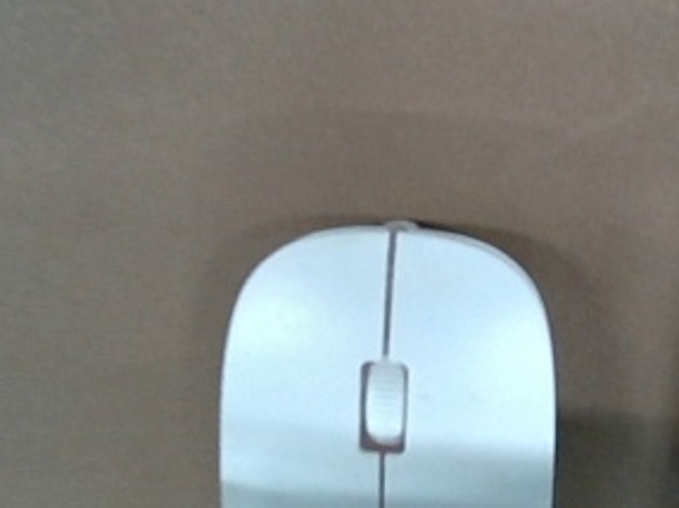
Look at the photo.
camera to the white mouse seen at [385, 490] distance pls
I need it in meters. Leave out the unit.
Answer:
0.152
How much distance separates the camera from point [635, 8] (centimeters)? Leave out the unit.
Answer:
14.1
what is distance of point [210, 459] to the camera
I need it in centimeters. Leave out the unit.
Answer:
18.4
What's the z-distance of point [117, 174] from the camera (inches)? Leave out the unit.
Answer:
6.6
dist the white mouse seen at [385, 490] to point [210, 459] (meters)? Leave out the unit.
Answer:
0.046
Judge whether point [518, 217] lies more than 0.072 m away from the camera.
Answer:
Yep
